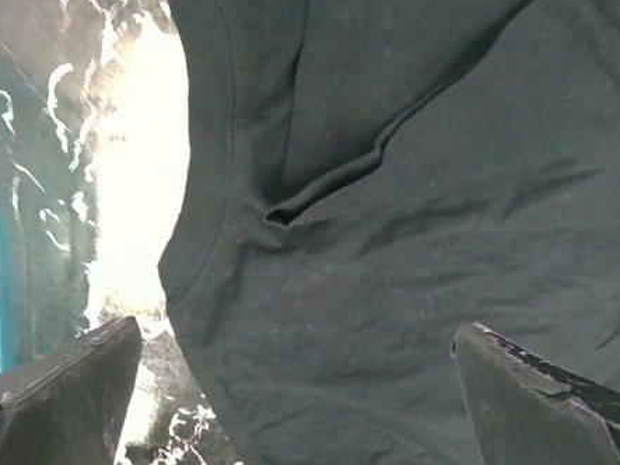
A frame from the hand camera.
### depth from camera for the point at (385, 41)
25.3 centimetres

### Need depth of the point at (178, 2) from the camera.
24.2 centimetres

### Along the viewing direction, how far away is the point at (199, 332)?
30.3 centimetres

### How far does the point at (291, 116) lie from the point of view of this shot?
26.3 centimetres

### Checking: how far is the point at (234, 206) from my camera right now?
27.8 centimetres

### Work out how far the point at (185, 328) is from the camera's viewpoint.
30.2 centimetres

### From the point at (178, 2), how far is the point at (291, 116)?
7.0 centimetres

